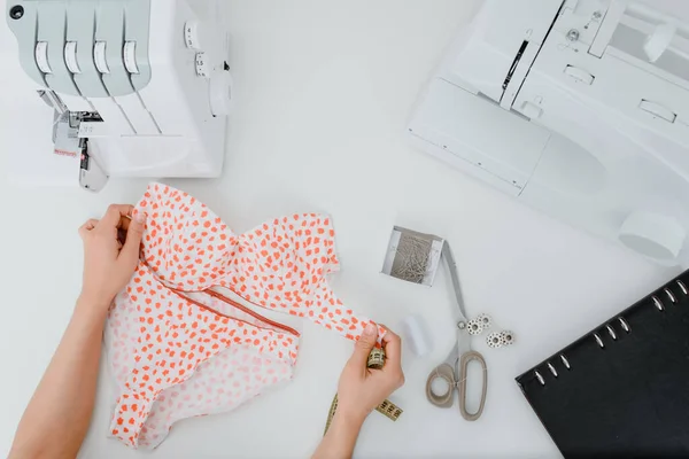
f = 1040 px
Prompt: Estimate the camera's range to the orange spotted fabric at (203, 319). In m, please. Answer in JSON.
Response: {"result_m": 1.22}

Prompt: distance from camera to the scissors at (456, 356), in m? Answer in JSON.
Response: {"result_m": 1.21}

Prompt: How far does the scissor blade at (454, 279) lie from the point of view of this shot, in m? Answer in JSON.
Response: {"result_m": 1.23}

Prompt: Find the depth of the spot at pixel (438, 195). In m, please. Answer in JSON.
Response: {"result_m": 1.26}

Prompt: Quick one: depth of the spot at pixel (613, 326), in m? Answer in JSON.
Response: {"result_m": 1.19}

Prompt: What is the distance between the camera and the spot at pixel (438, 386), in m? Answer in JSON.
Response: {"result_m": 1.21}

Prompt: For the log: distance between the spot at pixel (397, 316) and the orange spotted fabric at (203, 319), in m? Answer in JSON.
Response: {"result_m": 0.23}

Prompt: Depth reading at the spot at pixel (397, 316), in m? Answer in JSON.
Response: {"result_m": 1.23}

